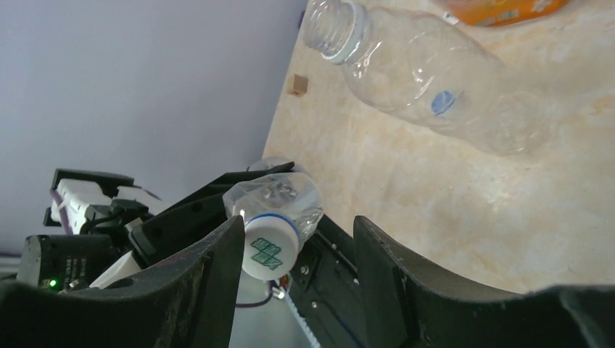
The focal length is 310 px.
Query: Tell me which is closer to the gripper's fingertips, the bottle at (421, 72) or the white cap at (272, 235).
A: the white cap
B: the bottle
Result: A: the white cap
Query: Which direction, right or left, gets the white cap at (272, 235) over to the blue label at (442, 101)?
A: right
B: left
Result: A: right
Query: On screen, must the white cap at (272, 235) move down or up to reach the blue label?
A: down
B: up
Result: B: up
